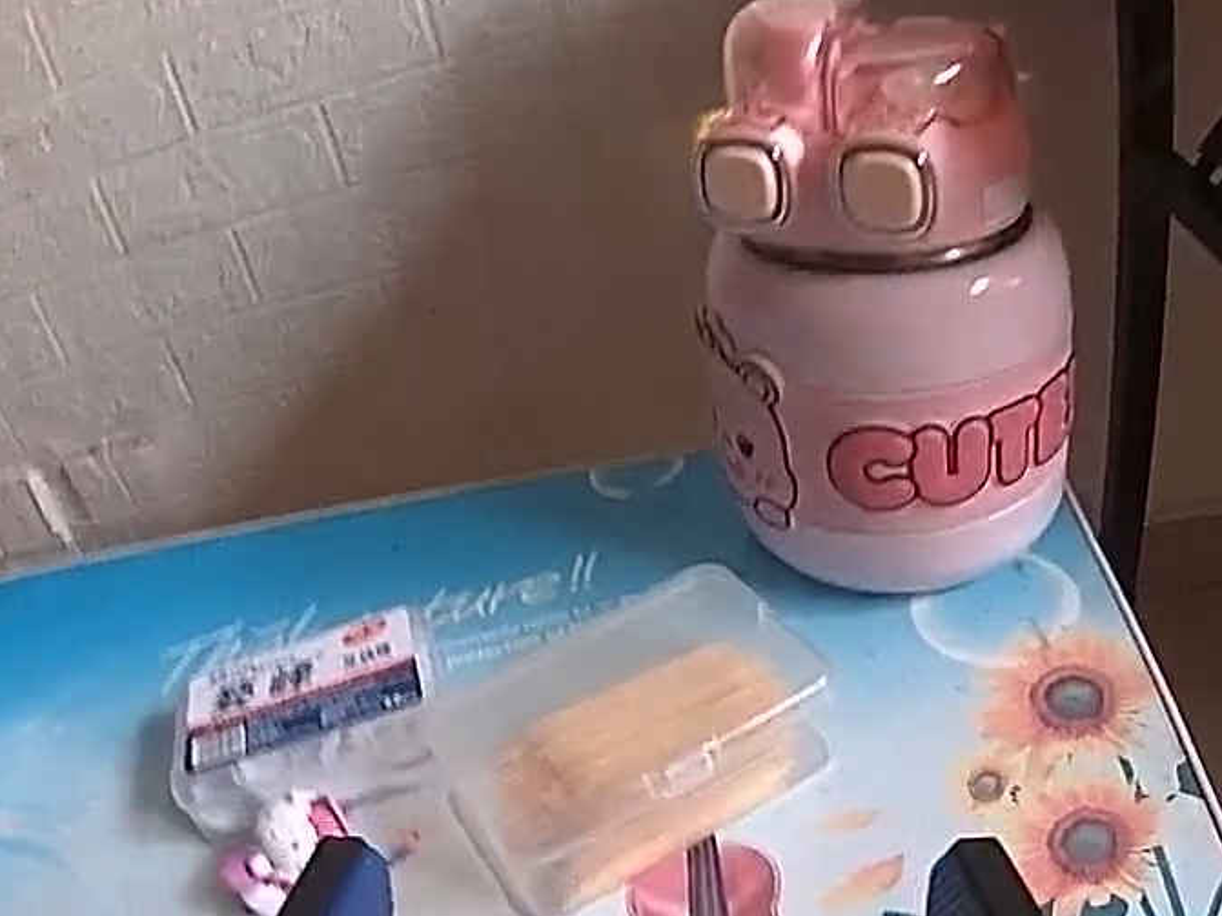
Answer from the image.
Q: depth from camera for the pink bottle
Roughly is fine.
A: Estimated at 263 mm.
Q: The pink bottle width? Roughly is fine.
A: Maybe 96 mm.
